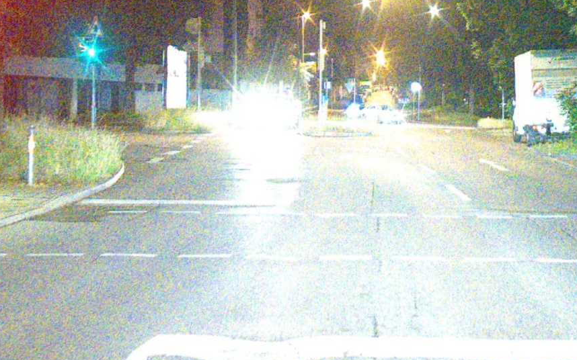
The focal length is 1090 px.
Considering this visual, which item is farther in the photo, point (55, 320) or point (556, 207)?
point (556, 207)

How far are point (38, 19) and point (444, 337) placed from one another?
4262 centimetres

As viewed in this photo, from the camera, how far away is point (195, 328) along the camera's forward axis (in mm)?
7271

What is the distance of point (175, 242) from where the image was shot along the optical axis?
1172 centimetres

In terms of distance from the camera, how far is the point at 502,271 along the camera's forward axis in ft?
31.5

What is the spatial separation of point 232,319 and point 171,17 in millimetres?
45363

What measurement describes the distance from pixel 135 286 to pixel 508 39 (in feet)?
132

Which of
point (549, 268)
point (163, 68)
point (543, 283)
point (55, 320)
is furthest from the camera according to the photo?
point (163, 68)

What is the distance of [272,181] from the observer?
64.0 feet

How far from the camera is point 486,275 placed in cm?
944

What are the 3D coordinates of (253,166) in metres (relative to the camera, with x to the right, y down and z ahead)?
(-0.76, -0.30, 24.07)

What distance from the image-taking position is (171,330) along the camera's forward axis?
23.7 feet

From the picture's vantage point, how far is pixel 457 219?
13.7 metres

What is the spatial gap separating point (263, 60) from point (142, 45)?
1112 inches

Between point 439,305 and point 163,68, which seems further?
point 163,68

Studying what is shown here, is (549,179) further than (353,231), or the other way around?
(549,179)

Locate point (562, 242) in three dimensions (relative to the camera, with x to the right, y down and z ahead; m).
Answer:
(2.95, 0.65, 11.54)

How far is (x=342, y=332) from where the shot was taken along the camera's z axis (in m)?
7.21

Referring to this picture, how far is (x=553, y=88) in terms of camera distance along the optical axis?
33.9 metres

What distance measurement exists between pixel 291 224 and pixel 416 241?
2232mm

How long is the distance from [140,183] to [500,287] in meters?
11.1

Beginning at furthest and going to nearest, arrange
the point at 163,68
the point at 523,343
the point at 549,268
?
the point at 163,68 → the point at 549,268 → the point at 523,343

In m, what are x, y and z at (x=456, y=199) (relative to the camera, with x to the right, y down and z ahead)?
(2.58, 0.28, 16.53)
